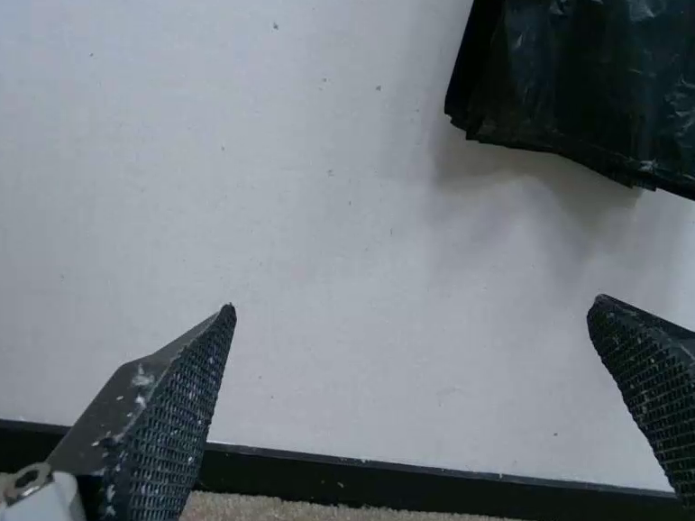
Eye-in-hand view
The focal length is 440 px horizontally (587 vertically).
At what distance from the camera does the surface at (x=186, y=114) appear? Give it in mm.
445 millimetres.
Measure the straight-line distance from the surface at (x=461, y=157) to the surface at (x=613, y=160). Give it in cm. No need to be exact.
15 centimetres.
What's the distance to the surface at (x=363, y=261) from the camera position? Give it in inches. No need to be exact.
20 inches.
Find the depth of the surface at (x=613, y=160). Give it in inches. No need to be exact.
17 inches.
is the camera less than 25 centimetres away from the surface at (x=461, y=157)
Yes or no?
No.
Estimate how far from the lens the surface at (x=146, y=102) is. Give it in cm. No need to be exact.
44 centimetres.
